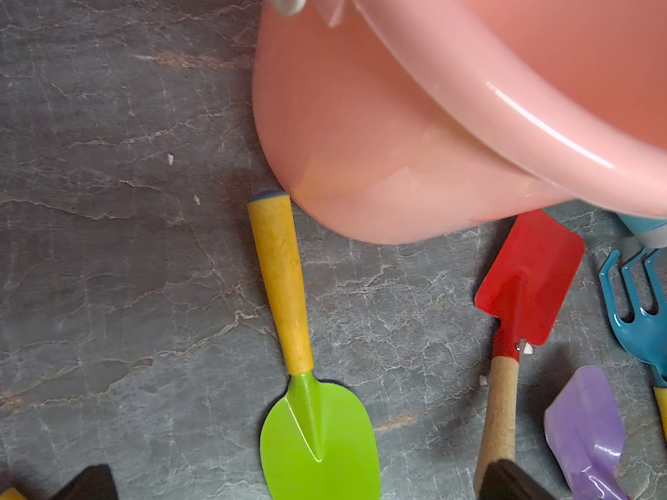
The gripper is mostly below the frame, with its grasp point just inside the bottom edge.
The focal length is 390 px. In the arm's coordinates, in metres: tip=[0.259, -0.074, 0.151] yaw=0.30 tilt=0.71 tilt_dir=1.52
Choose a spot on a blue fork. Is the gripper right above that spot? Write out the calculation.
Blue fork: at (646, 336)
Spot straight below the gripper: (230, 400)
Error right in the image ≈ 0.348 m
Error up in the image ≈ 0.038 m
Image right, in the arm's axes = (cos(yaw), sin(yaw)) = (cos(0.30), sin(0.30)) = (0.955, 0.296)
Image up, in the arm's axes = (-sin(yaw), cos(yaw)) = (-0.296, 0.955)
Move = error right × image right + error up × image up = 0.348 × (0.955, 0.296) + 0.038 × (-0.296, 0.955) = (0.321, 0.139) m
New position = tip + move = (0.259, -0.074) + (0.321, 0.139) = (0.580, 0.065) m
Length of the move = √(0.321² + 0.139²) = 0.350 m
Lined up (within 0.02 m)? 0.350 ≥ 0.02, so no
